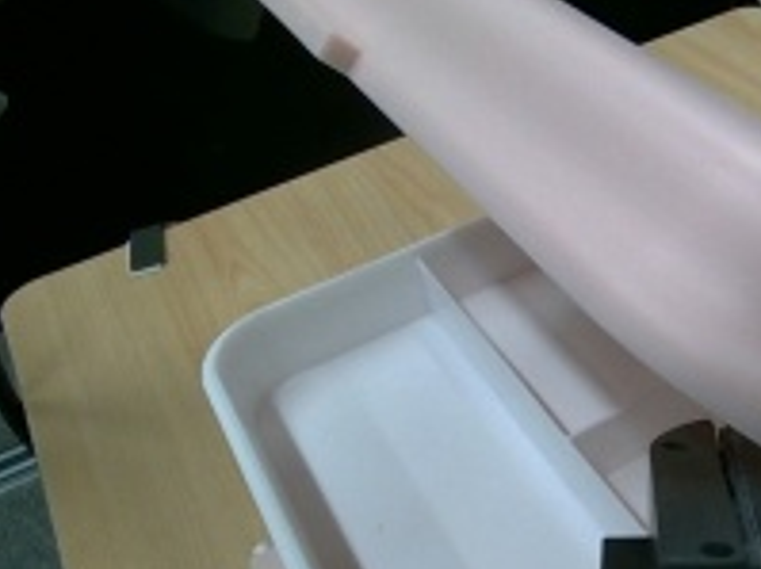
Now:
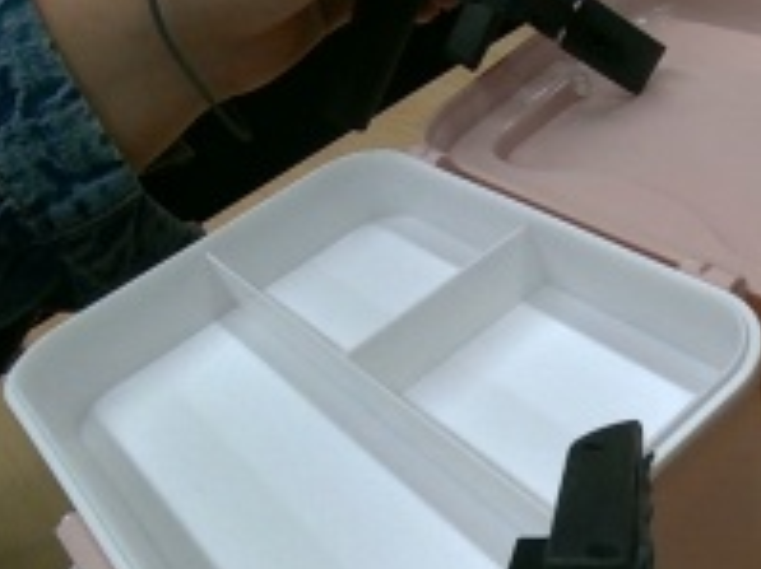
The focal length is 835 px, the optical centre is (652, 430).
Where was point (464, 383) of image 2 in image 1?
hidden
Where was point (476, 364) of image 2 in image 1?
hidden
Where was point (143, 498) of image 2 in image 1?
[321, 520]
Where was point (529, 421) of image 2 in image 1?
hidden
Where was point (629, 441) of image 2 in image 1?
on the gripper
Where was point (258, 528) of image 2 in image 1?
out of view
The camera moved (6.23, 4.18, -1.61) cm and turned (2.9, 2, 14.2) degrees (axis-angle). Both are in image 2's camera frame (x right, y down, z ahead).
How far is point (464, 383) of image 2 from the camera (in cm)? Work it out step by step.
Match in image 1: hidden, so can't triangulate
Depth by eye ≈ 25.9 cm
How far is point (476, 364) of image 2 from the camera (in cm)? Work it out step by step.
Match in image 1: hidden, so can't triangulate
Depth by eye ≈ 26.3 cm
